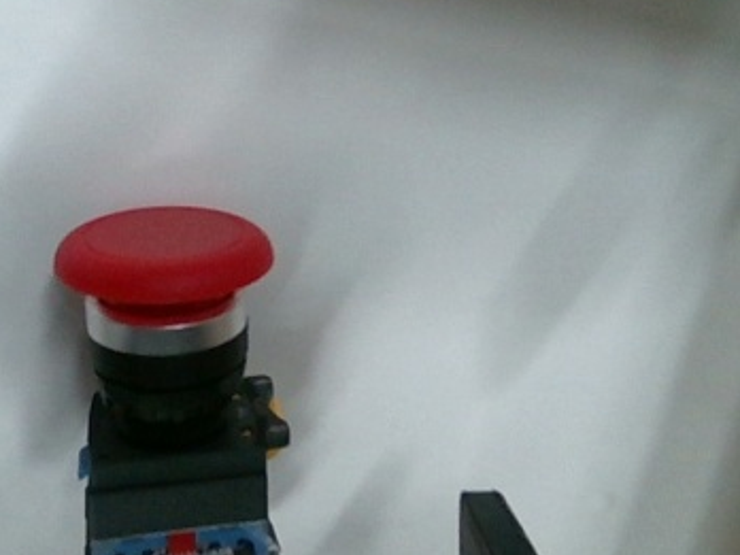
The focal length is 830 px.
what's the side-to-side gap from the fingers to the round red cap
Answer:
left by 0.3 inches
To point directly at the round red cap, which way does the arm need to shift in the wrist camera view, upward or downward?
Answer:
up
